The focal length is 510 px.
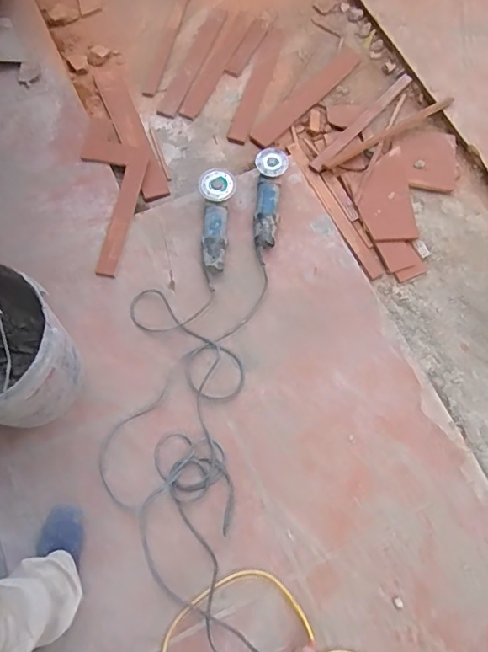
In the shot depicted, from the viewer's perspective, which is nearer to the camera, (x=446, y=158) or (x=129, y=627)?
(x=129, y=627)

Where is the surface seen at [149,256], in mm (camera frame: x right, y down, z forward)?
(-260, -190, 1396)

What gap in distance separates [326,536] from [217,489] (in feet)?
0.90

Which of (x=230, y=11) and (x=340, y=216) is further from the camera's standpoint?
(x=230, y=11)

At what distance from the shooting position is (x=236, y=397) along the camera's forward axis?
4.204 ft

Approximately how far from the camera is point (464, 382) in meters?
1.37

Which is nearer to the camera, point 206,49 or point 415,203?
point 415,203

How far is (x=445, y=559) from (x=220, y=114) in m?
1.44

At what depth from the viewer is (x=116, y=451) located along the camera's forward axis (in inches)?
48.91

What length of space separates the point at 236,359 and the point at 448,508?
61.7cm

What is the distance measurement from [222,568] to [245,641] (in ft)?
0.49

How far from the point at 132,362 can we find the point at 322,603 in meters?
0.71

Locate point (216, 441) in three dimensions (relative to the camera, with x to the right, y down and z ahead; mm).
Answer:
(-67, 282, 1239)

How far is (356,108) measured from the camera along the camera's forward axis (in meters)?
1.71

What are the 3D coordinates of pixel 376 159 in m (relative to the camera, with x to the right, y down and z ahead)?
(0.414, -0.519, 1.590)

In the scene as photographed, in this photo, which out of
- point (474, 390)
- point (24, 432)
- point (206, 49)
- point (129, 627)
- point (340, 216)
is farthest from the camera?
point (206, 49)

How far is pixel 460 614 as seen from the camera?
1.13m

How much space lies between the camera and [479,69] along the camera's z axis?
5.785 ft

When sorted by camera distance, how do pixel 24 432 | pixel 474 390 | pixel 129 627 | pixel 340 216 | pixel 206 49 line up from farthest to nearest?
pixel 206 49
pixel 340 216
pixel 474 390
pixel 24 432
pixel 129 627

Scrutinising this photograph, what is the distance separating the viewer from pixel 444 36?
182.3 cm

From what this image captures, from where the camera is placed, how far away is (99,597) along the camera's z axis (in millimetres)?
1154

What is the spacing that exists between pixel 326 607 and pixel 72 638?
0.56 m

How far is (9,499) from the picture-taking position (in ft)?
3.92
